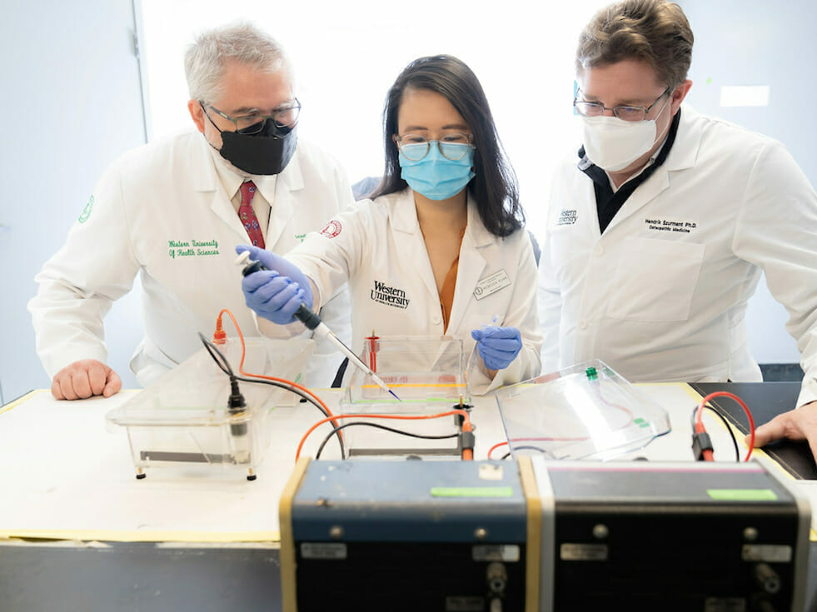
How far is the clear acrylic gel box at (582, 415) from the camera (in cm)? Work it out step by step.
Endpoints: (509, 449), (663, 409)
True size ~ 28.7 cm
Size in the image = sqrt((663 - 509)**2 + (449 - 409)**2) = 159 px
Focal length ~ 610 px
Distance from the camera = focal length * true size / size in the image = 610 * 28.7 / 159 = 110.1 cm
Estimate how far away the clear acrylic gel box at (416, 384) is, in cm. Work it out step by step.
Endpoints: (343, 395), (471, 395)
True size ~ 26.0 cm
Size in the image = 471 - 343 = 128 px
Distance from the camera = focal length * true size / size in the image = 610 * 26.0 / 128 = 123.9 cm
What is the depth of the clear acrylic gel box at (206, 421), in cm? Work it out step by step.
Endpoints: (136, 476), (309, 341)
True size ~ 36.8 cm
Size in the image = sqrt((309 - 136)**2 + (476 - 341)**2) = 219 px
Distance from the camera = focal length * true size / size in the image = 610 * 36.8 / 219 = 102.5 cm
